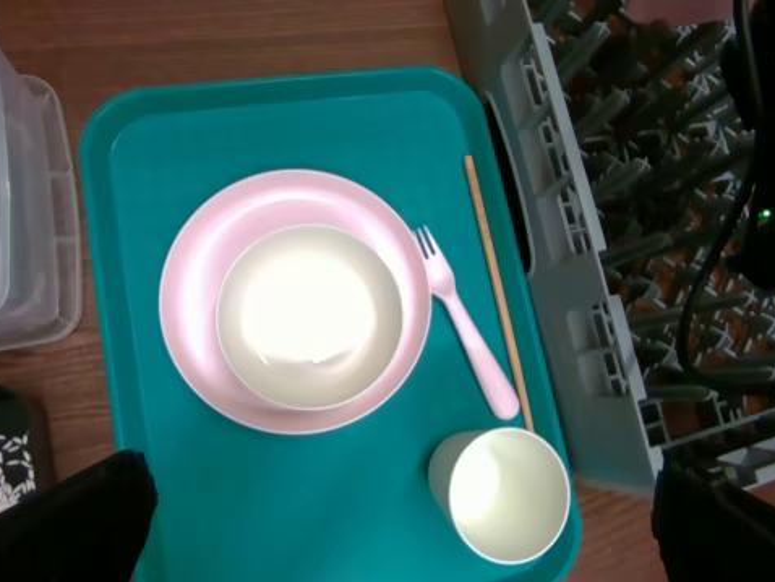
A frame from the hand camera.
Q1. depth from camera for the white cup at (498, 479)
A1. It's 36.9 cm away.

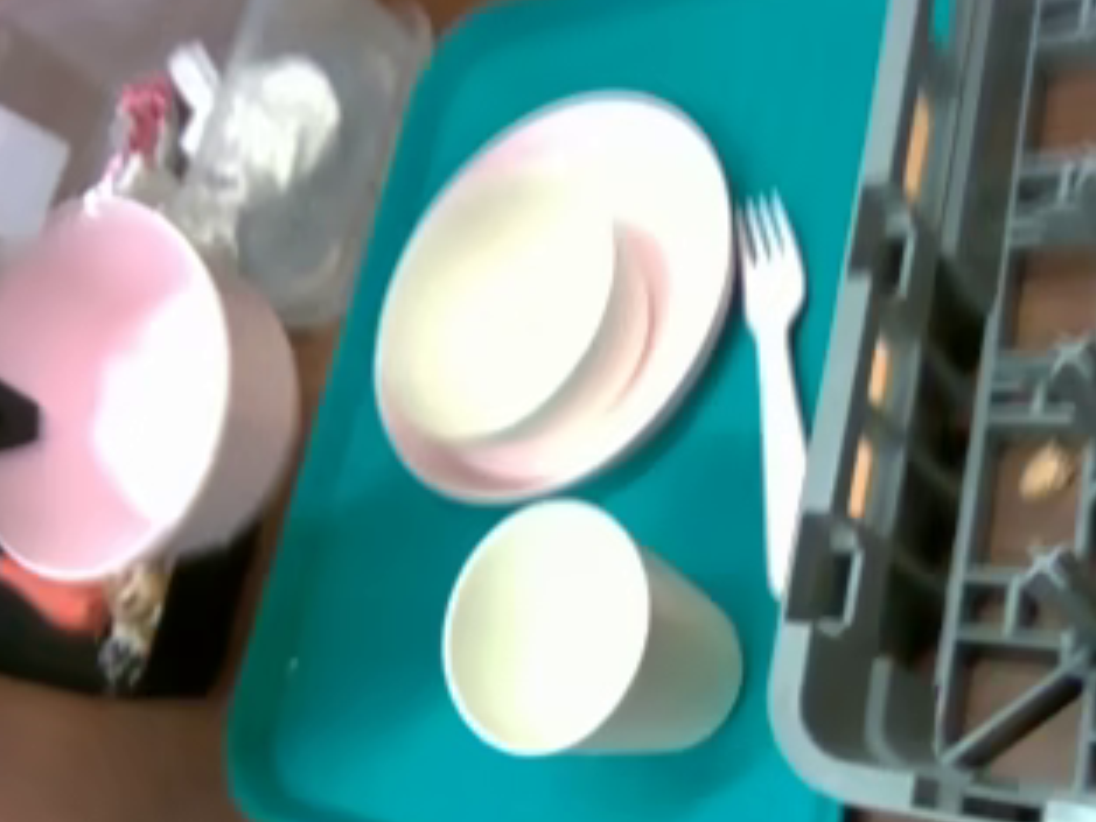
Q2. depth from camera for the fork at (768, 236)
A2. It's 44.1 cm away.

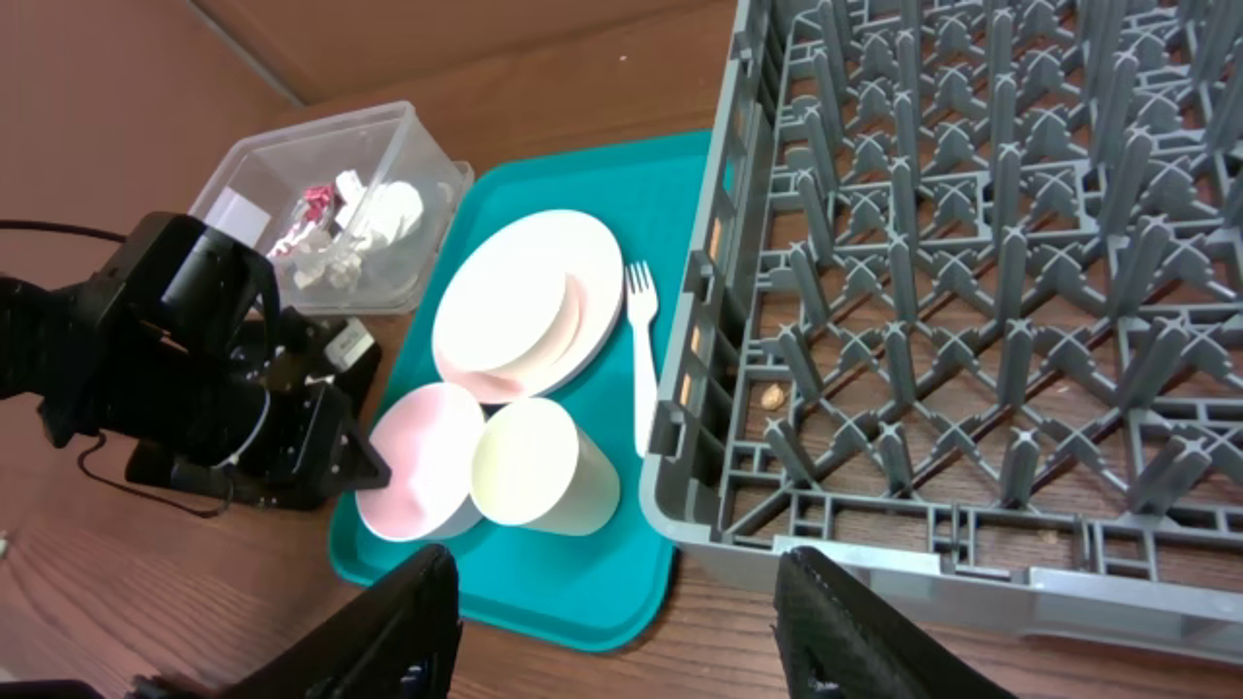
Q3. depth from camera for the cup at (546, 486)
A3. It's 35.7 cm away.

